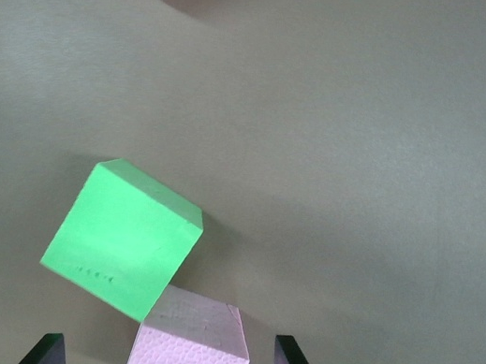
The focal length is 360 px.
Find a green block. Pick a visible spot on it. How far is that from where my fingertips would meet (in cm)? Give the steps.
Where the fingertips would meet: at (169, 356), depth ≈ 16.4 cm
Green block: at (127, 233), depth ≈ 17.8 cm
Forward = object depth - fingertip depth = 17.8 - 16.4 = 1.4 cm
Right of the fingertips ≈ -2.1 cm
Down from the fingertips ≈ -5.5 cm
Distance = √(forward² + right² + down²) = √(1.4² + (-2.1)² + (-5.5)²) = 6.1 cm
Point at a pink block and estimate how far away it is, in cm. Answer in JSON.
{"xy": [187, 362], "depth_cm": 18.9}
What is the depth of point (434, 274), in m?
0.241
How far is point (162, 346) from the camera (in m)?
0.188
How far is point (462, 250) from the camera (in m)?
0.237
